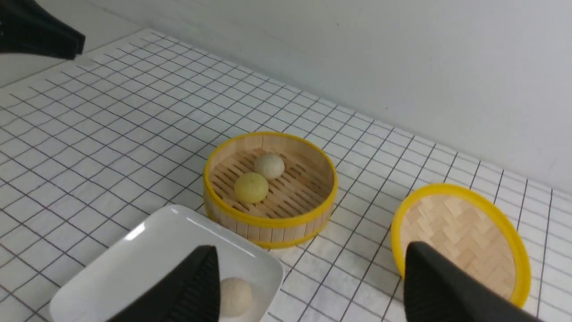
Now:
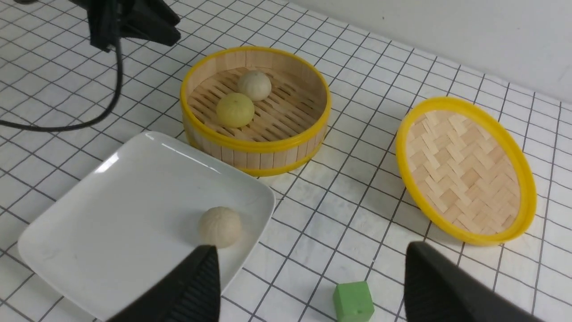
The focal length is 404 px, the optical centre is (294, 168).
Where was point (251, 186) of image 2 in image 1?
[263, 258]
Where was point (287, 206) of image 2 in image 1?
[294, 278]
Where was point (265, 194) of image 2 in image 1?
[275, 267]
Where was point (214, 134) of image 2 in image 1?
[232, 209]
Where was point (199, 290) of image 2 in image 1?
on the gripper
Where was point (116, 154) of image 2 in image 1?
[142, 225]
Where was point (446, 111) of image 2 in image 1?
[442, 195]
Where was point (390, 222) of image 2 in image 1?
[392, 299]
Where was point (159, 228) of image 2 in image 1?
hidden
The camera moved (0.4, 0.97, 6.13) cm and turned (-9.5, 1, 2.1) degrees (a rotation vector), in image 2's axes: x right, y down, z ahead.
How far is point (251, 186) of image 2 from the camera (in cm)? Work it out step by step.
In image 1: (263, 258)
Lens distortion: small
With the camera's turn undone = (263, 258) rotated by (9.5, -1, -2.1) degrees = (259, 191)
Disparity in x = 259 - 251 = 8 px, too small to triangulate
Depth: about 55.0 cm
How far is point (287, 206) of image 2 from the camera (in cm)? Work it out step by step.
In image 1: (294, 278)
Lens distortion: small
With the camera's turn undone = (294, 278) rotated by (9.5, -1, -2.1) degrees = (290, 209)
Disparity in x = 290 - 287 = 3 px, too small to triangulate
Depth: about 55.6 cm
